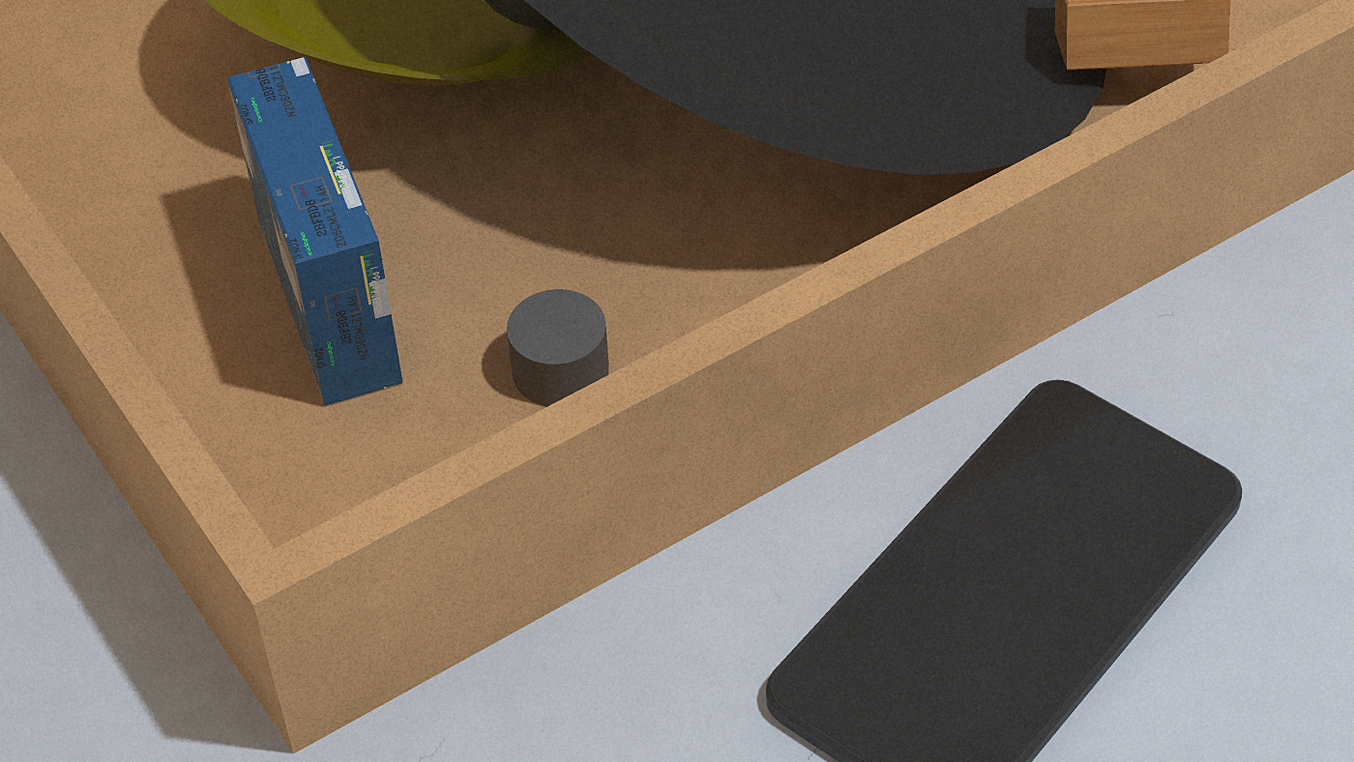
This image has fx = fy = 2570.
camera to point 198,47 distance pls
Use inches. 36.5 inches
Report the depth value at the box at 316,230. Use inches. 30.4 inches
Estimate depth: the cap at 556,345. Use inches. 31.6 inches
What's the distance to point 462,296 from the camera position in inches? 33.3 inches
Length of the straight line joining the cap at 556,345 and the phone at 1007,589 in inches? 6.3 inches
